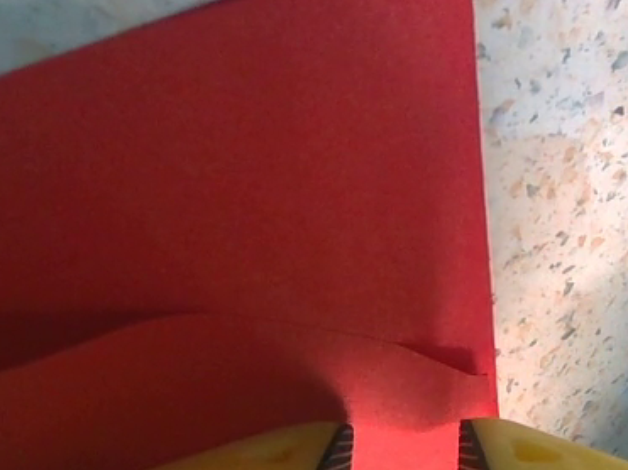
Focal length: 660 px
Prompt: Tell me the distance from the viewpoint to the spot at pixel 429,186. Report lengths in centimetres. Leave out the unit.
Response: 7.6

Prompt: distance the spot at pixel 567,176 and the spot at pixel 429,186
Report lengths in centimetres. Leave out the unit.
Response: 2.9

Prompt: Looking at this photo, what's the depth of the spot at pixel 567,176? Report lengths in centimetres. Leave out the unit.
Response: 9.2

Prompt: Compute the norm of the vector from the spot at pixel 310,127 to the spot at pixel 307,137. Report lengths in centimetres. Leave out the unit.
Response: 0.1

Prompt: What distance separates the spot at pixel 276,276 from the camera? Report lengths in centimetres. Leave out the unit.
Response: 7.2

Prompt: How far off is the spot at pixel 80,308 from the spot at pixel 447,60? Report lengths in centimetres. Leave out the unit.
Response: 4.4

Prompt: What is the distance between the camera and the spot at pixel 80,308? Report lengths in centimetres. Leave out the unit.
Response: 6.3

